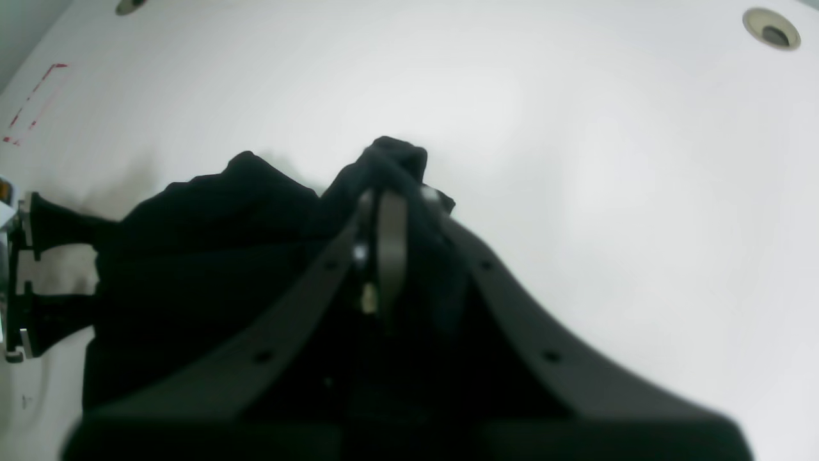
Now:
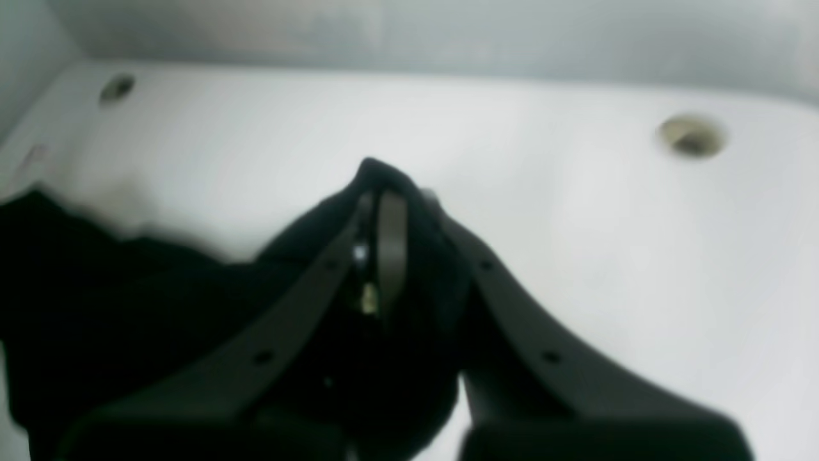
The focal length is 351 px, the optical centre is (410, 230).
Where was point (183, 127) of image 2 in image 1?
[200, 35]
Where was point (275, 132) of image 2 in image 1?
[299, 36]
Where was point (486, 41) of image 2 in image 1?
out of view
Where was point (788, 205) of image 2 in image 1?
out of view
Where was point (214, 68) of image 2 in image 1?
out of view
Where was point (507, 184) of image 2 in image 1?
[562, 78]
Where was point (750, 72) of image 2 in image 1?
out of view
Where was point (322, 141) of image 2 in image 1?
[351, 42]
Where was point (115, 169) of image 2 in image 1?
[132, 81]
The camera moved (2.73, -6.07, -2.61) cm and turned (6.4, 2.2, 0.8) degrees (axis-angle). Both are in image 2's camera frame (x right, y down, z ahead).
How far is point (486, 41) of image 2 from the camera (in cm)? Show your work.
Match in image 1: out of view, so can't triangulate
Depth by eye ≈ 47.7 cm
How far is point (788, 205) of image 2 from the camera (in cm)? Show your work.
Match in image 1: out of view, so can't triangulate
Depth by eye ≈ 32.5 cm
